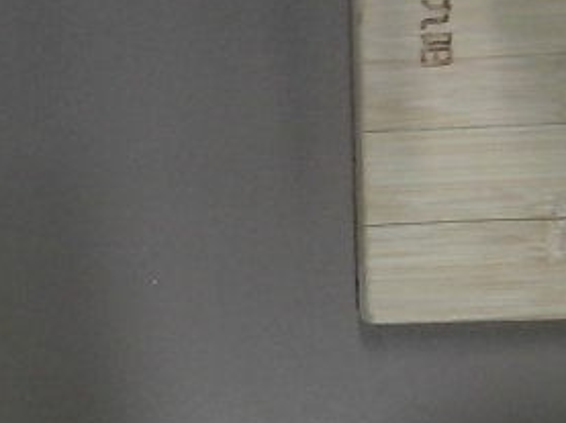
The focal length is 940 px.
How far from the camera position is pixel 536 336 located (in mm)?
340

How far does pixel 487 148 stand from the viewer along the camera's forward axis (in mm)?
325

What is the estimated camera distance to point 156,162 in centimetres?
32.7

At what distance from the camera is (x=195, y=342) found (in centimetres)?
33.0

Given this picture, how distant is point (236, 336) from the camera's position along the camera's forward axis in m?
0.331

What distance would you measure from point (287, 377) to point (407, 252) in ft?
0.197

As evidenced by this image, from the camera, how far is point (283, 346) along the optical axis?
332 millimetres

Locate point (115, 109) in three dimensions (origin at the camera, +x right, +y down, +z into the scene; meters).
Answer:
(-0.058, -0.035, 0.326)

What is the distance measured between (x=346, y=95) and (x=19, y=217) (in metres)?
0.120

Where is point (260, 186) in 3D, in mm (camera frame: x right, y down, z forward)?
(-8, -8, 331)

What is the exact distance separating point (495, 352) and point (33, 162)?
0.174 m

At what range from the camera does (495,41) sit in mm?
324

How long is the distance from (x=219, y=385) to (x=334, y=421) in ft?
0.139

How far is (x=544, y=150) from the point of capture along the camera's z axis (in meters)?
0.326

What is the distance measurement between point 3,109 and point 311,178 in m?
0.109

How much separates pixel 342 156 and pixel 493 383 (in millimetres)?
95

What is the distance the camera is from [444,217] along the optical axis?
0.324 meters

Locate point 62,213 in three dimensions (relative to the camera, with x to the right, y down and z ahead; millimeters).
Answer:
(-77, 0, 325)
